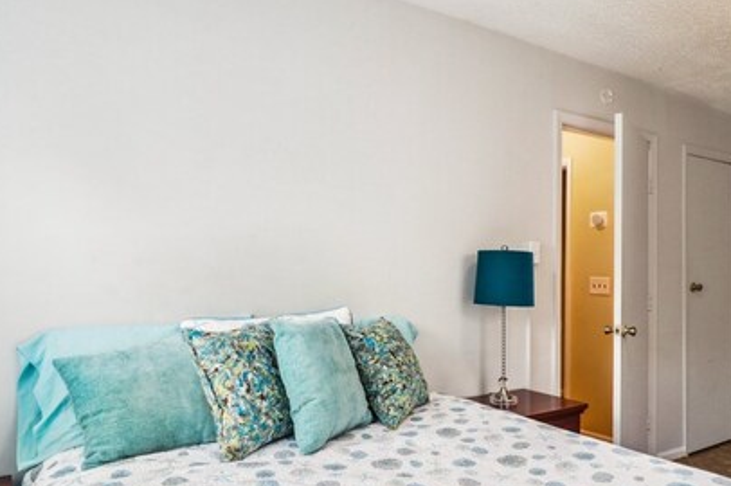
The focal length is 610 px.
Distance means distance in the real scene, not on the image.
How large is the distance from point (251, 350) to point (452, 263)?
1372mm

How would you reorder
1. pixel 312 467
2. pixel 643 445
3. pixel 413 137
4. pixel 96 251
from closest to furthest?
pixel 312 467 < pixel 96 251 < pixel 413 137 < pixel 643 445

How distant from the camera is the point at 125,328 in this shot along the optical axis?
212 centimetres

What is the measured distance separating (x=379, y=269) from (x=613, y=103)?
2.04 m

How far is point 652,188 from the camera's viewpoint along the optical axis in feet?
13.0

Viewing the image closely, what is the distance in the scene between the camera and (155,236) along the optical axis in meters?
2.26

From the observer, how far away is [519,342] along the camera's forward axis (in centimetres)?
324

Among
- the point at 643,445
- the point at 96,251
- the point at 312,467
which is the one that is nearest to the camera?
the point at 312,467

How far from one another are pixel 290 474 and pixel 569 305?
10.9ft

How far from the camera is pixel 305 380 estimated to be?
1.88 meters

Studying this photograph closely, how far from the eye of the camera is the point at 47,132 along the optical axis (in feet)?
6.91

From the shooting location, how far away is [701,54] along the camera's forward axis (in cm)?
339

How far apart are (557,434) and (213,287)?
1.36m

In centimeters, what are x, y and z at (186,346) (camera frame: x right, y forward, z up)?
(-57, 200, -33)

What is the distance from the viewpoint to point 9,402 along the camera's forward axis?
6.59 ft

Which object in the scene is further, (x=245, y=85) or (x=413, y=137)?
(x=413, y=137)

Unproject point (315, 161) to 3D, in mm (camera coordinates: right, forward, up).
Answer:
(-203, 2615, 345)

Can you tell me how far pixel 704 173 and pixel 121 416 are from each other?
421 centimetres

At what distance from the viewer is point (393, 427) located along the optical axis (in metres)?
2.02

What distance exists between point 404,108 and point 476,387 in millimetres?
1443

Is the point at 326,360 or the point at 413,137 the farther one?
the point at 413,137

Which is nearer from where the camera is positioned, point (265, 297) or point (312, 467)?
point (312, 467)

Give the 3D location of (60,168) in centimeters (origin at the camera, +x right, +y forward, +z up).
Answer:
(-100, 212, 24)
